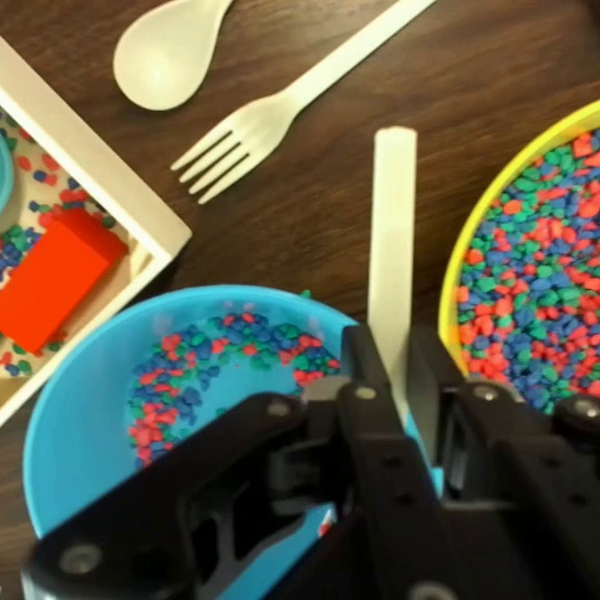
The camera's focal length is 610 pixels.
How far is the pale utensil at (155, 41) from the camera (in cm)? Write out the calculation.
Real size: about 3.8 cm
Endpoints: (124, 31), (210, 61)
Size in the image = sqrt((210 - 124)^2 + (61 - 31)^2) = 91 px
Depth = focal length * real size / size in the image = 610 * 3.8 / 91 = 25.5 cm
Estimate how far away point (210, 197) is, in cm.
27.4
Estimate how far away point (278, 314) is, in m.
0.297
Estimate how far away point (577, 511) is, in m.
0.086
